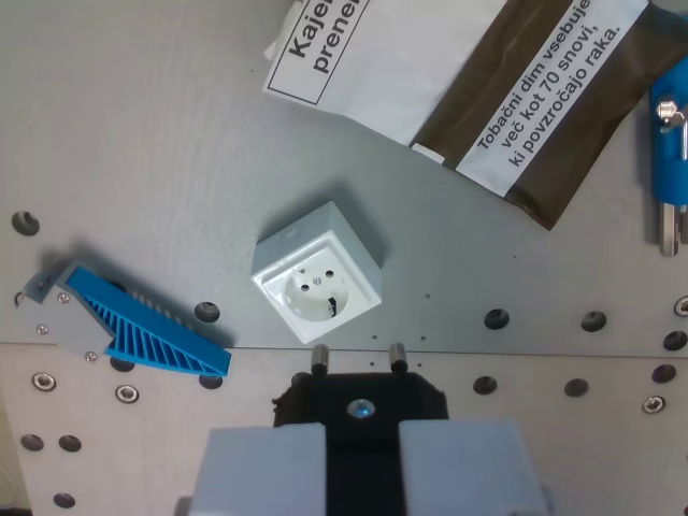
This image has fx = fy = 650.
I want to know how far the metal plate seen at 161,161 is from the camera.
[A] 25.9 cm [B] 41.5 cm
[B]
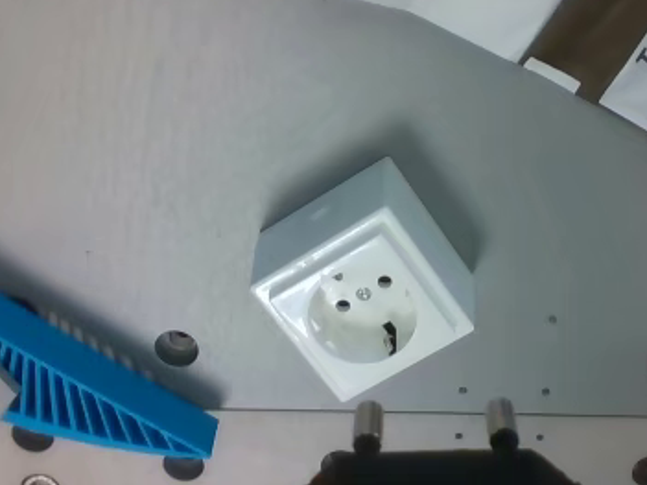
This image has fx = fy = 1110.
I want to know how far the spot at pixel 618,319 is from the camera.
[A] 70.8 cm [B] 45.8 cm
[B]
